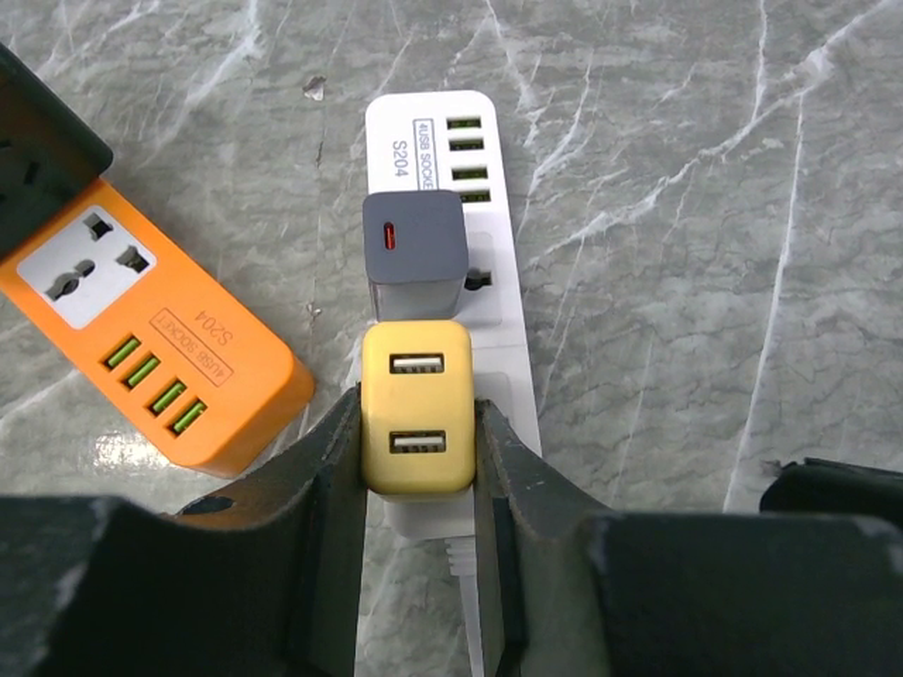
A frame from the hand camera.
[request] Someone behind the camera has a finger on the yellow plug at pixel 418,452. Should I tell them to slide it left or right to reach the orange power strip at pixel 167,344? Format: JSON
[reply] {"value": "left"}
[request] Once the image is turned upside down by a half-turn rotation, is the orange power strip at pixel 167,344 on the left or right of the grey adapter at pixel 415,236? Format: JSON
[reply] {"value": "right"}
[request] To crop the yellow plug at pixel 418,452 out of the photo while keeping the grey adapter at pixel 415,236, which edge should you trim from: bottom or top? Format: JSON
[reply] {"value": "bottom"}
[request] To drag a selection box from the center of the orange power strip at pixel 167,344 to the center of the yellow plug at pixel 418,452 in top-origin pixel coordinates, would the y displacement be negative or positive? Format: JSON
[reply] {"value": "positive"}
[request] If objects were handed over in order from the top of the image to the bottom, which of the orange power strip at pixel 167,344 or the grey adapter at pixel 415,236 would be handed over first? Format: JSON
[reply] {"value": "the grey adapter"}
